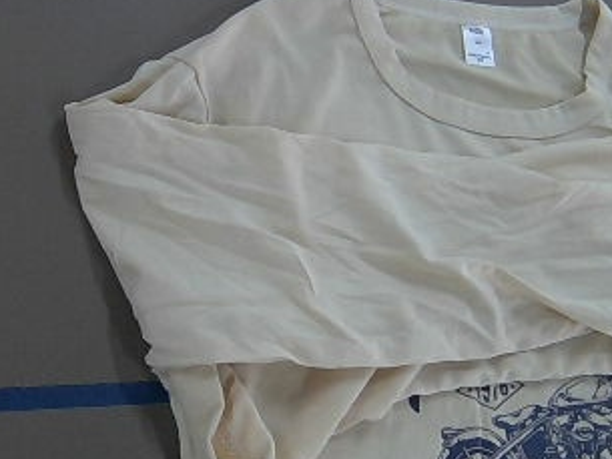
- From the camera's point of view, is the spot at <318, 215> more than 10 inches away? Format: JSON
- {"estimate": true}
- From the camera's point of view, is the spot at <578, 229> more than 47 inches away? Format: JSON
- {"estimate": false}
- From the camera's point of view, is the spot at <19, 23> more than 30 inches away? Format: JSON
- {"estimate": false}
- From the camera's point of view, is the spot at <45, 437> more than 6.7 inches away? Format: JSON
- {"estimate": true}
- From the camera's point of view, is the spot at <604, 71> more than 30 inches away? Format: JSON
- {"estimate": false}
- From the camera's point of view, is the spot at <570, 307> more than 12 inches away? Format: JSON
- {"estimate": true}
